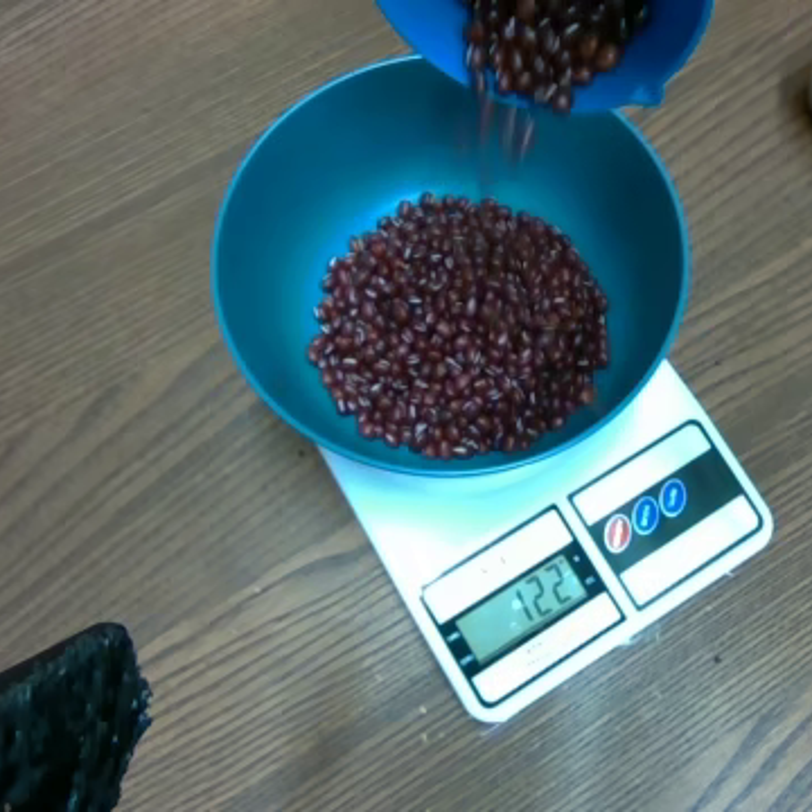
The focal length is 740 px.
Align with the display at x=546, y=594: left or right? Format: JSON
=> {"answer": "right"}
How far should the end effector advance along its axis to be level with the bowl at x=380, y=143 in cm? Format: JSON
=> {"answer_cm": 25.6}
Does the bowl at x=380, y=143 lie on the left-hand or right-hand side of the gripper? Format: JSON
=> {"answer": "left"}
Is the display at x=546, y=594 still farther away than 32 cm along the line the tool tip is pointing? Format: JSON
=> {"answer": false}
